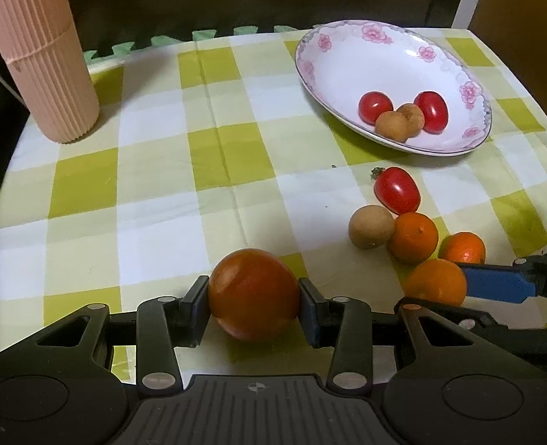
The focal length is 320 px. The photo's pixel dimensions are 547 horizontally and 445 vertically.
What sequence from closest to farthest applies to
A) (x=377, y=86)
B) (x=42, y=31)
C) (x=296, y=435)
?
(x=296, y=435) < (x=42, y=31) < (x=377, y=86)

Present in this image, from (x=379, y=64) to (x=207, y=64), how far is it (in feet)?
0.56

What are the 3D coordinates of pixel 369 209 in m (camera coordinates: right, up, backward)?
(0.058, 0.008, -0.190)

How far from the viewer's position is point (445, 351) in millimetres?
66

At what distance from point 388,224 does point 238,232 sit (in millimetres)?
92

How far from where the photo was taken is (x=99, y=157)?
220mm

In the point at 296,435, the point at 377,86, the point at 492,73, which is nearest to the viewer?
the point at 296,435

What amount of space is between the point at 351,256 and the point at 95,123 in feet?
0.74

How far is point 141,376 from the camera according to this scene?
63 mm

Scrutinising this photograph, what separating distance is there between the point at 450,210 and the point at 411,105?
0.09m

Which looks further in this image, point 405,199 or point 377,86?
point 377,86

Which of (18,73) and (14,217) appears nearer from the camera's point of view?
(18,73)

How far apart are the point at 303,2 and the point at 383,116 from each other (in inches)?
7.61

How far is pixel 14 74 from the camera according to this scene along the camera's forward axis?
152 millimetres

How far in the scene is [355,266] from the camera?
7.69 inches

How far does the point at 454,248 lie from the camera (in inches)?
7.16

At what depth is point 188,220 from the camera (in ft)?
0.66

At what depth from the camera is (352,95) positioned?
0.855ft

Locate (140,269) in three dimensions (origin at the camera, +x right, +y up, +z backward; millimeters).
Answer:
(-80, -29, -182)

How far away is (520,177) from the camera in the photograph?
0.786 ft

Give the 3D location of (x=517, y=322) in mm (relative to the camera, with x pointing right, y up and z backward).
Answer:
(178, -74, -178)

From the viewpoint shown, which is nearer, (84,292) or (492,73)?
(84,292)

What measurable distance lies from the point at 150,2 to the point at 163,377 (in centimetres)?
34.6
